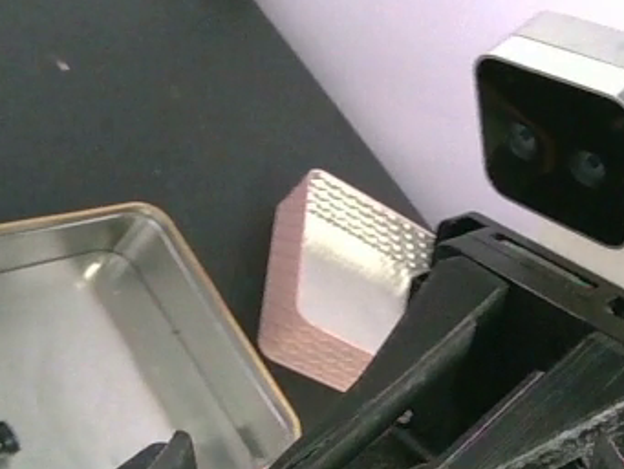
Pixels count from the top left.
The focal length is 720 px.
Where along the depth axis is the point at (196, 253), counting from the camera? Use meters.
Around 0.55 m.

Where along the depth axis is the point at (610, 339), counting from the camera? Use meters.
Around 0.16 m.

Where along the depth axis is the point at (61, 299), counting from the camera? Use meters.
Around 0.45 m.

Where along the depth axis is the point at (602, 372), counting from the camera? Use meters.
Around 0.15 m.

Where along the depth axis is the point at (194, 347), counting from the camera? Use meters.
Around 0.47 m.

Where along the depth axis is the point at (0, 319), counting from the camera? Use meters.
Around 0.42 m.

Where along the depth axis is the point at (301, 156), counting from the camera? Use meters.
Maybe 0.70 m.

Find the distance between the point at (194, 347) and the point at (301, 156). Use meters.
Straight line: 0.28 m.

